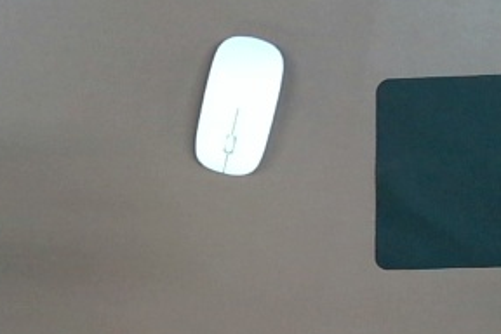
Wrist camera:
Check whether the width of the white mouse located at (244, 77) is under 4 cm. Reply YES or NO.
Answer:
NO
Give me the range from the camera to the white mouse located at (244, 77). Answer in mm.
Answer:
546 mm
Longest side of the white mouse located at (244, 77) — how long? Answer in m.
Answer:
0.112 m
